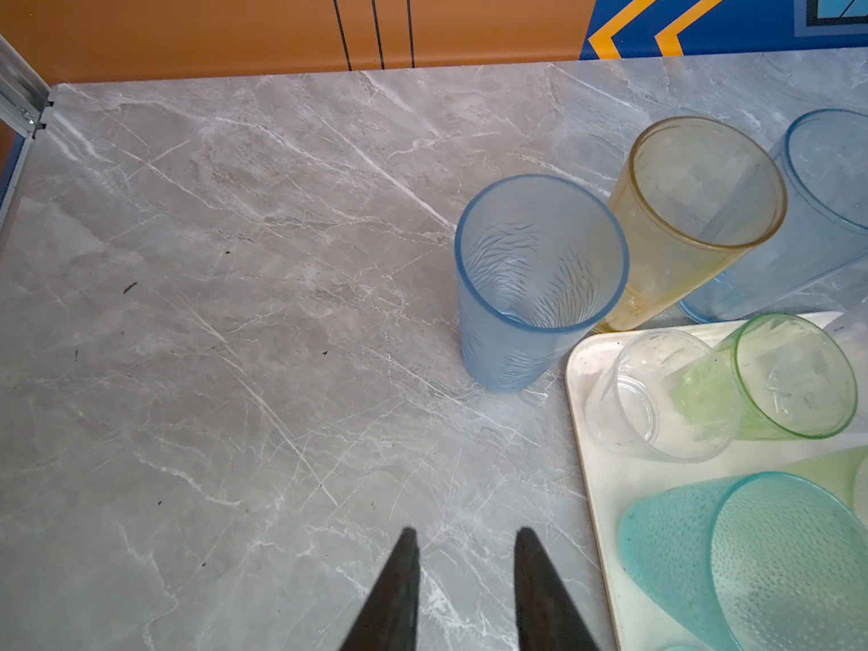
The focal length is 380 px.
In this picture, the cream-white rectangular tray at 619,478 is left of the gripper or right?
right
Say how far the tool tip is from the ribbed pale-blue translucent tumbler at 540,242. No need to be exact.
0.18 metres
Along the tool's pointing axis, how far past the tip is the cream-white rectangular tray at 619,478? No need to be exact.
0.14 metres
